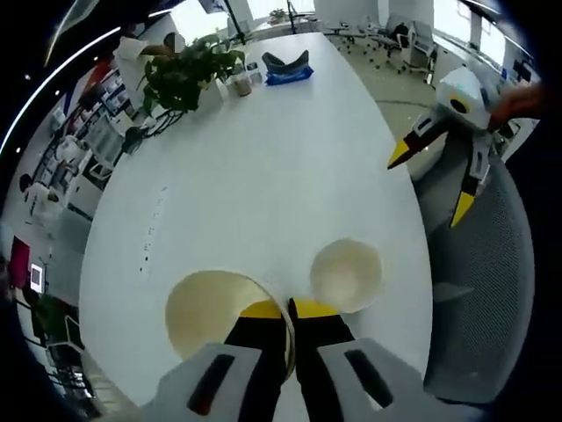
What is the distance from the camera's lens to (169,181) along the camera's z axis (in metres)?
0.450

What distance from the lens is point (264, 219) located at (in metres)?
0.336

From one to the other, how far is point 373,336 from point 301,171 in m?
0.327

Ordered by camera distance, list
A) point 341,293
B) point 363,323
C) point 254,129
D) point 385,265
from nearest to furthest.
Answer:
1. point 341,293
2. point 363,323
3. point 385,265
4. point 254,129

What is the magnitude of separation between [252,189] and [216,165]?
0.136 m

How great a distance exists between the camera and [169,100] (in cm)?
47.3

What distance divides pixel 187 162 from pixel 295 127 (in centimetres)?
31.7

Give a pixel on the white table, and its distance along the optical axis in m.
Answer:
(263,176), 0.382 m

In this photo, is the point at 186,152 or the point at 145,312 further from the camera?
the point at 186,152

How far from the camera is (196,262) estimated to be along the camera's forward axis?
323mm

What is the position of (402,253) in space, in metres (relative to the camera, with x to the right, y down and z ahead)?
(0.194, 0.072, 0.257)

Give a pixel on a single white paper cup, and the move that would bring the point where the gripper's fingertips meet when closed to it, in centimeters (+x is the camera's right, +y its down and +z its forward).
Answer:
(211,318), offset (-5.7, 3.7, -0.3)

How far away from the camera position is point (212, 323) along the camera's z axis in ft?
0.396

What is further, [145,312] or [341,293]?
[145,312]

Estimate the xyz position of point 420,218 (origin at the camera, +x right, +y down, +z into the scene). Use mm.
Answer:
(245, 16, 274)

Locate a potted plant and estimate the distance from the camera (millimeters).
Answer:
(184, 70), 382 millimeters

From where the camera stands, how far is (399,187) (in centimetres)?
30.8

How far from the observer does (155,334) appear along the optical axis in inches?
10.25

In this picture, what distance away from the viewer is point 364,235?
0.286 m

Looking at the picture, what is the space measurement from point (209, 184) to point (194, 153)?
0.156 metres

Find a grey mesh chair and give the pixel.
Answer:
[492,290]
